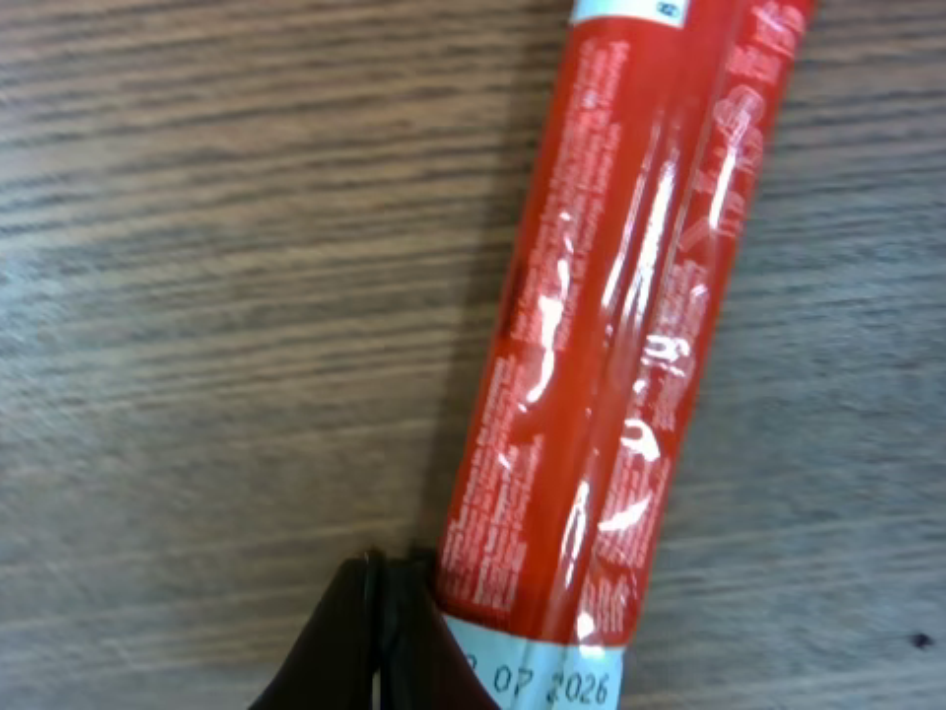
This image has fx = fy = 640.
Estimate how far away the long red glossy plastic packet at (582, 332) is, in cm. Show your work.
Real size ≈ 2.7 cm
Endpoints: (503, 310), (700, 365)
Apparent size = sqrt((700 - 503)^2 + (365 - 310)^2) = 205 px
Distance from the camera = focal length * real size / apparent size = 640 * 2.7 / 205 = 8.4 cm
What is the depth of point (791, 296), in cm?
9.6
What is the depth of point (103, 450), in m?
0.10
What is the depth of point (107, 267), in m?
0.09
